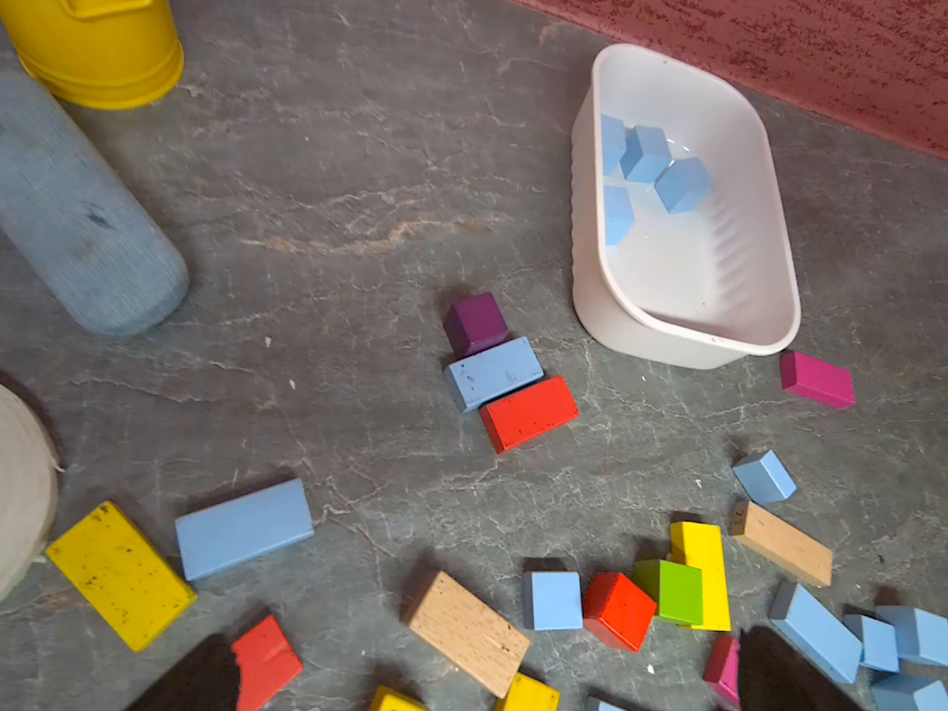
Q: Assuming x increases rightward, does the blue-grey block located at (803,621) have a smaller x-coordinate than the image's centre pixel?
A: no
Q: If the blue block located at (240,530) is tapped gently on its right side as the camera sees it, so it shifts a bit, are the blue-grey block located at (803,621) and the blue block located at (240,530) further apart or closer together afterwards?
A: further apart
